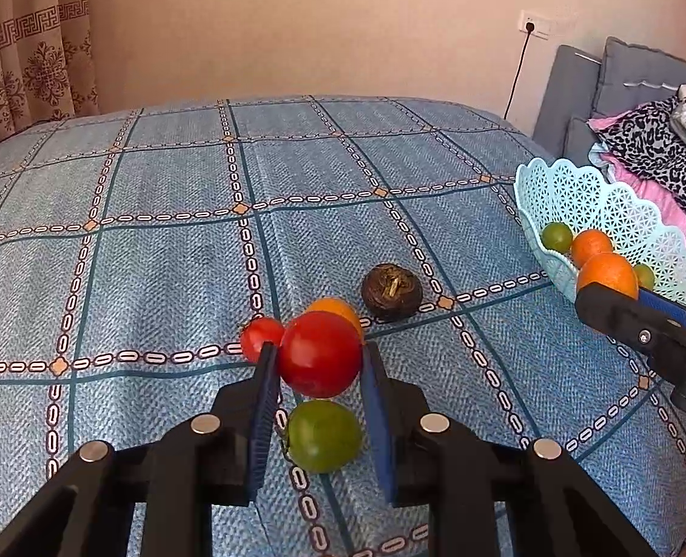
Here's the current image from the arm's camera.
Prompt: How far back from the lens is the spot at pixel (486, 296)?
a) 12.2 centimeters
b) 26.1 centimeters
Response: b

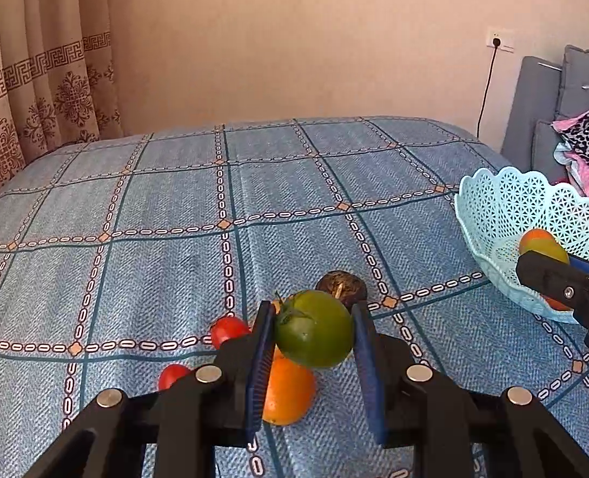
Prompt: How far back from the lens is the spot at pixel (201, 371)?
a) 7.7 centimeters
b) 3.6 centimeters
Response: a

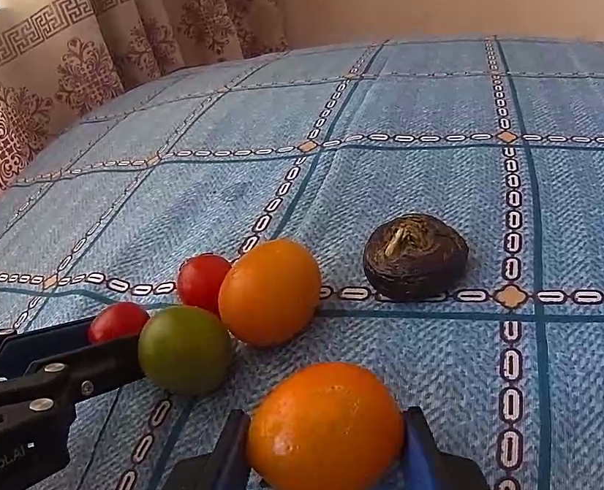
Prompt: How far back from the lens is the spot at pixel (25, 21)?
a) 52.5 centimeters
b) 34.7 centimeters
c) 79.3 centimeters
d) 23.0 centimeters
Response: a

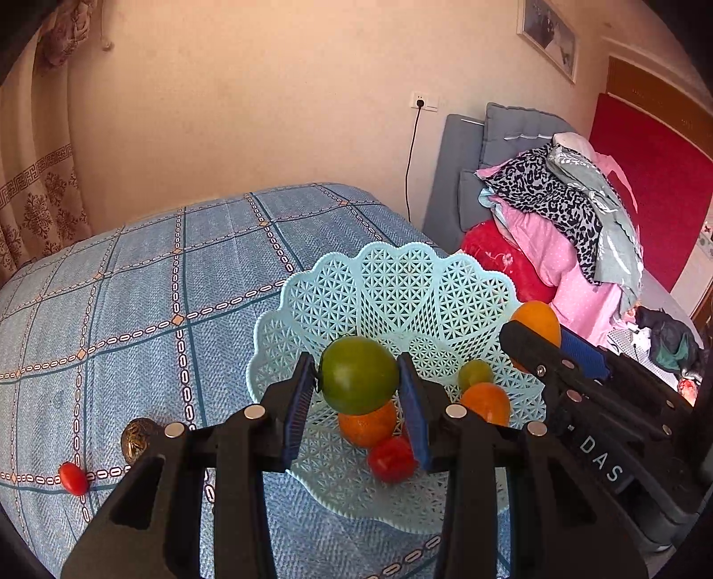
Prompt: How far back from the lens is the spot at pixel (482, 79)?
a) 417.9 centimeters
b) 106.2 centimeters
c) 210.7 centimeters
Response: b

